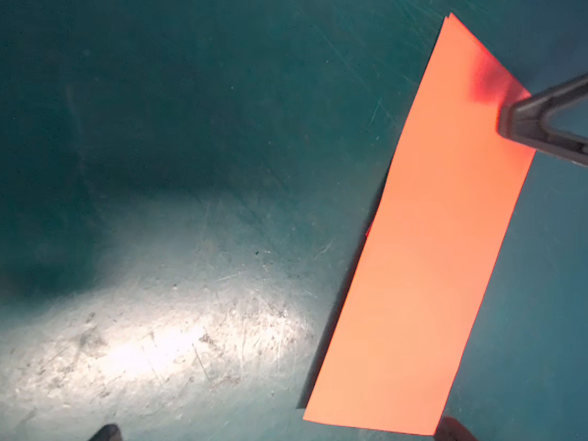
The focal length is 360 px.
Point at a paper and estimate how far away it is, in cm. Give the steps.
Location: (459, 170)
Edge pixels: (367, 427), (496, 61)
Size in the image = √((496 − 367)² + (427 − 61)²) = 388 px
Actual size ≈ 20.5 cm
Depth = focal length × actual size / size in the image = 360 × 20.5 / 388 = 19.0 cm
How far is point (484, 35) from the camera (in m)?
0.182
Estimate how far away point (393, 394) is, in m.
0.217
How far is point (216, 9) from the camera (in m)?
0.127
